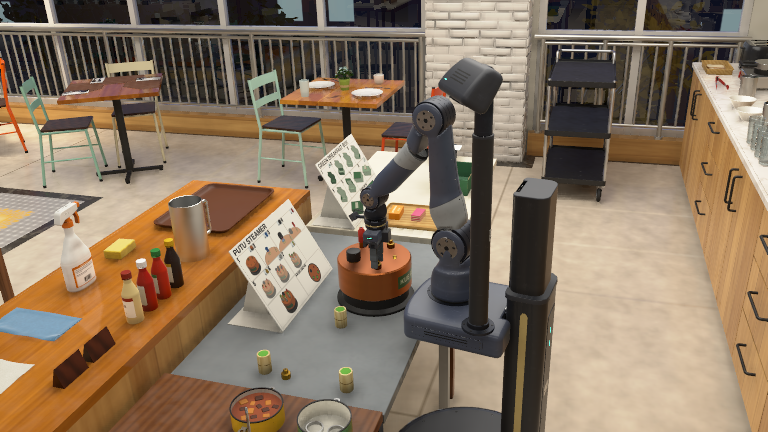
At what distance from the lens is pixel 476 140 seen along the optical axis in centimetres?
159.5

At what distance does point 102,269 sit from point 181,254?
10.36 inches

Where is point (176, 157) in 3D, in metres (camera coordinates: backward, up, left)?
(-6.071, 0.528, 1.874)

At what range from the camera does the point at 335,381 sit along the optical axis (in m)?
1.853

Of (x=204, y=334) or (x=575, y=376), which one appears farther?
(x=575, y=376)

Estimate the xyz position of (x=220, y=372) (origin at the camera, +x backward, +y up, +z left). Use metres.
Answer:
(-1.907, -0.444, 0.464)

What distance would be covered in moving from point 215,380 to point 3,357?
0.561 m

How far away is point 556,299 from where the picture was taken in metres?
3.643

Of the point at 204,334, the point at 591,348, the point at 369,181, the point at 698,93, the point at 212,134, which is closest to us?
the point at 204,334

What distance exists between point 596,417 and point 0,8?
42.104 metres

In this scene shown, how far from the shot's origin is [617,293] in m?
3.679

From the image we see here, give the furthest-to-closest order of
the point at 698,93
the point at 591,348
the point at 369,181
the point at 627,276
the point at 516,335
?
the point at 698,93, the point at 627,276, the point at 591,348, the point at 369,181, the point at 516,335

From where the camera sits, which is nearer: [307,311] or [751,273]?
[307,311]

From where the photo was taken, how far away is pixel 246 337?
2.063 meters

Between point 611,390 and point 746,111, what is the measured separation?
1.744m

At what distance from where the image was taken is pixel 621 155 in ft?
18.295

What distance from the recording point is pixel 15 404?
63.86 inches

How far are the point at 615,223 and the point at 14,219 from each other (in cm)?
425.6

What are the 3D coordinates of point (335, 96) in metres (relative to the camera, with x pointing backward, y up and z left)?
(-4.853, 0.863, 0.350)

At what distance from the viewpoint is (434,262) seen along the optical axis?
246.8cm

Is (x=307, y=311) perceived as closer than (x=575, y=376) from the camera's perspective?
Yes

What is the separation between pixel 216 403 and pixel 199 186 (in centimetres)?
137.2

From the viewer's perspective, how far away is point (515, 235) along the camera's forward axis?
1775 mm
